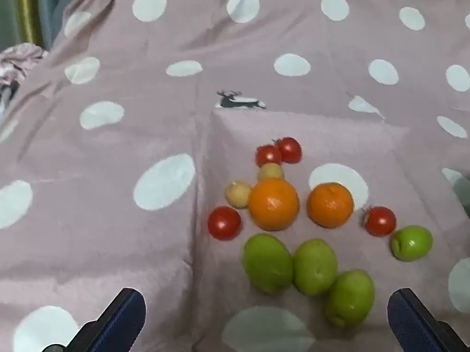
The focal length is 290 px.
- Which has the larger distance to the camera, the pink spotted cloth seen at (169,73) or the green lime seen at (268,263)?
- The pink spotted cloth is further.
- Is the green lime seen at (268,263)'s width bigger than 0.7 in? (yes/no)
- Yes
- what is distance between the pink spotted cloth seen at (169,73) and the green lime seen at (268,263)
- The distance is about 410 mm.
